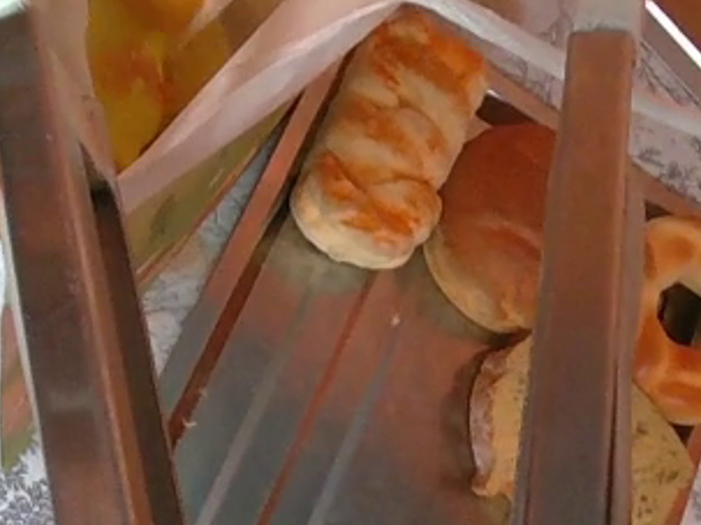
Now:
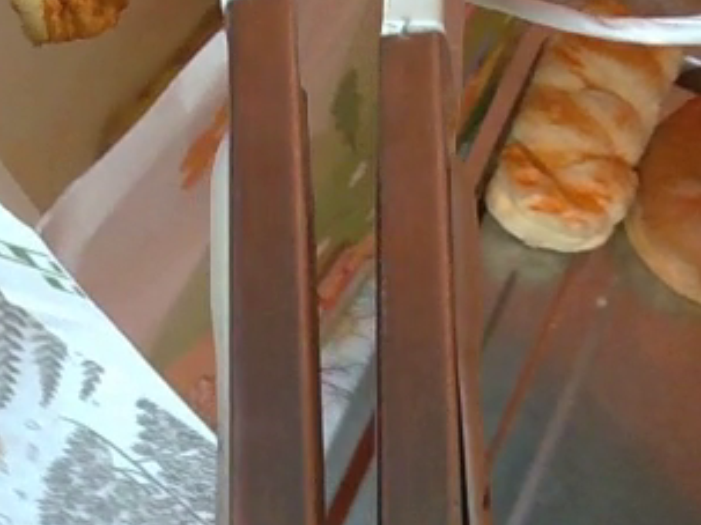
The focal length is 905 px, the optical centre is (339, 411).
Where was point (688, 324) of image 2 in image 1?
[472, 346]
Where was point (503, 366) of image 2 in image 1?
[298, 378]
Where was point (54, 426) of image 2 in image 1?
out of view
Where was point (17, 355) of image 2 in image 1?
out of view
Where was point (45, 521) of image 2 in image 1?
out of view
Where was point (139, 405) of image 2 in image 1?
out of view
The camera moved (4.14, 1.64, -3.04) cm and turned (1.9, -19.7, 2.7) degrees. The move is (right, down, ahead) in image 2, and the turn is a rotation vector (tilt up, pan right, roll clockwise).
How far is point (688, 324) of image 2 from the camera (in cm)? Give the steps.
Match in image 1: (472, 346)
Lens distortion: small
Corrected for the turn = (472, 346) rotated by (-1.9, 19.7, -2.7) degrees = (818, 356)
Disparity in x = 818 - 688 = 130 px
Pixels from centre = 818 - 339 = 479 px
Depth = (focal length * move right - pixels from centre * move ahead) / disparity = (905 * 4.14 - 479 * (-3.04)) / 130 = (3746.7 - (-1456.16)) / 130 = 5202.86 / 130 = 40.0 cm
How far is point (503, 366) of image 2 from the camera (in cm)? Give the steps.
Match in image 1: (298, 378)
Lens distortion: small
Corrected for the turn = (298, 378) rotated by (-1.9, 19.7, -2.7) degrees = (616, 402)
Disparity in x = 616 - 503 = 113 px
Pixels from centre = 616 - 339 = 277 px
Depth = (focal length * move right - pixels from centre * move ahead) / disparity = (905 * 4.14 - 277 * (-3.04)) / 113 = (3746.7 - (-842.08)) / 113 = 4588.78 / 113 = 40.6 cm
